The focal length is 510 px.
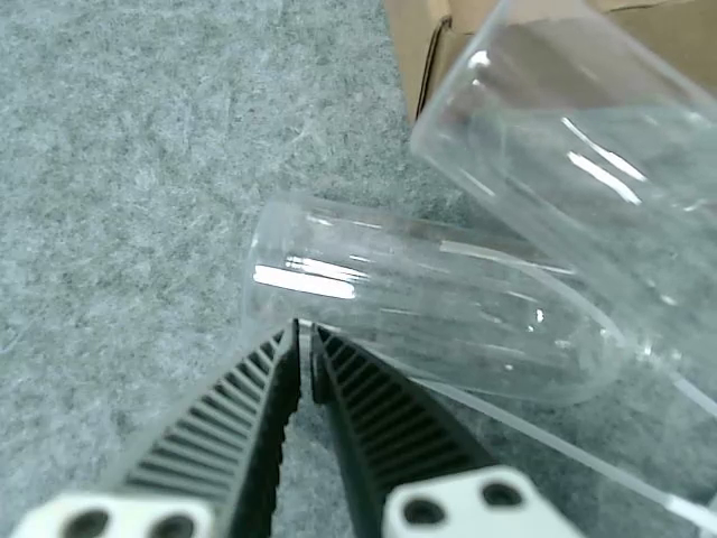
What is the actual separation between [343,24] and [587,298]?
115mm

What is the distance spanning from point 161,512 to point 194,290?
90mm

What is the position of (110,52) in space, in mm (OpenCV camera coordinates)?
(-76, -69, 164)

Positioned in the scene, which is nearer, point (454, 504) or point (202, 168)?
point (454, 504)

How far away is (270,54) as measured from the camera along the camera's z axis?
0.542 ft

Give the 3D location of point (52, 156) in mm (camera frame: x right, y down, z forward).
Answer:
(-92, -35, 159)

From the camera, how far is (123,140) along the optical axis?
0.159m

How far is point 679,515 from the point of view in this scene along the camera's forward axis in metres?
0.141

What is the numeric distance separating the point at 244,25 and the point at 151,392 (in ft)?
0.393

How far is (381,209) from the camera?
156mm

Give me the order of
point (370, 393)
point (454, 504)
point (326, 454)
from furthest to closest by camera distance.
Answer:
point (326, 454), point (370, 393), point (454, 504)

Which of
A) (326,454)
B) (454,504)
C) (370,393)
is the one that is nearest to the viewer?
(454,504)

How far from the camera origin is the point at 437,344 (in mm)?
145

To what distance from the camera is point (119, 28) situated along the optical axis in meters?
0.165

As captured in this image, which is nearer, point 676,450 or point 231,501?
point 231,501

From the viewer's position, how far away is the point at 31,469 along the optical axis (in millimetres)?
146

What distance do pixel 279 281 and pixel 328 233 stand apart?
0.067 ft

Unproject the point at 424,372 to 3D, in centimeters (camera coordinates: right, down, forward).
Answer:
(2.2, 3.0, 14.5)

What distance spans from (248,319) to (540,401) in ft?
0.285

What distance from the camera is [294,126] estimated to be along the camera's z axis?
0.529 feet

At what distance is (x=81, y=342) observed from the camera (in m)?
0.150

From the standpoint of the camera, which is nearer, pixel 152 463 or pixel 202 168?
pixel 152 463

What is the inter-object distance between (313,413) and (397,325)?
34mm
